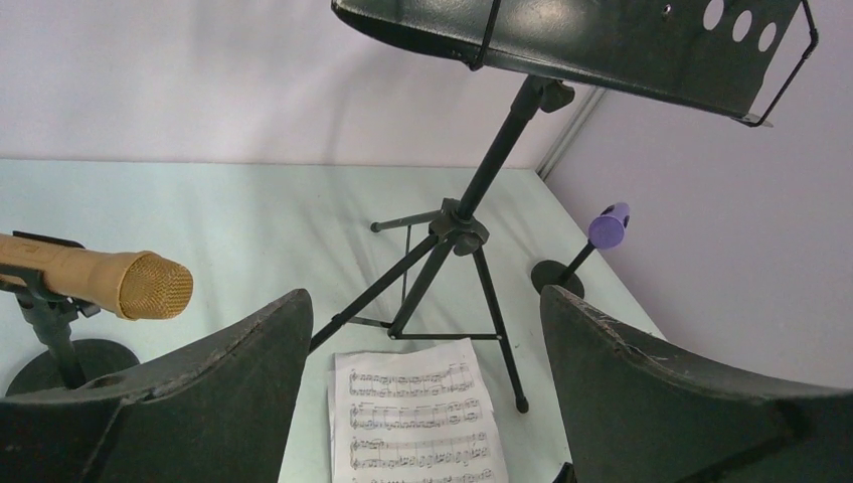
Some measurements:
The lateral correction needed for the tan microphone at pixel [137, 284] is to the left.
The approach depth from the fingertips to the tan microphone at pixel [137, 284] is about 8.2 cm.
